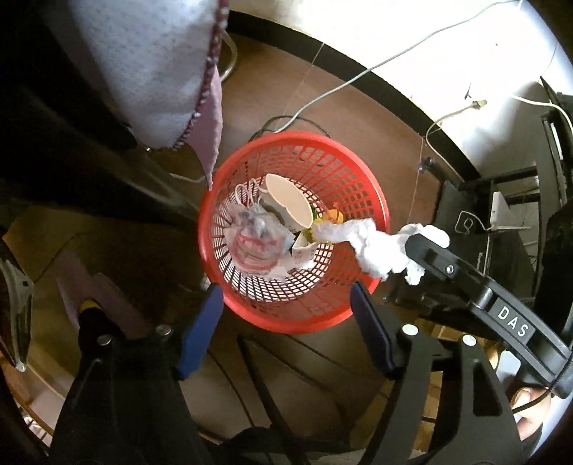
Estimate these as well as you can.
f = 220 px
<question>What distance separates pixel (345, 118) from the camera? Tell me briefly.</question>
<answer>Looks like 0.731 m.</answer>
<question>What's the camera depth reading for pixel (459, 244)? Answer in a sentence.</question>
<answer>I'd say 0.518 m.</answer>
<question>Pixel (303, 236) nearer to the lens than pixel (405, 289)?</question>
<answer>yes</answer>
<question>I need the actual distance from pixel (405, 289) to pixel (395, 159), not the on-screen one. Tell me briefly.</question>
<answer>Roughly 0.506 m in a straight line.</answer>
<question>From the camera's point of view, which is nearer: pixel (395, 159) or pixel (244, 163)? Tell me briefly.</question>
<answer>Pixel (244, 163), it seems.</answer>
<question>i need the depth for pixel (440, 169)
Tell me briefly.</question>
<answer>Roughly 0.801 m from the viewpoint.</answer>
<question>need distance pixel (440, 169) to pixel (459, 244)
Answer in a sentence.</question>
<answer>My estimate is 0.461 m.</answer>
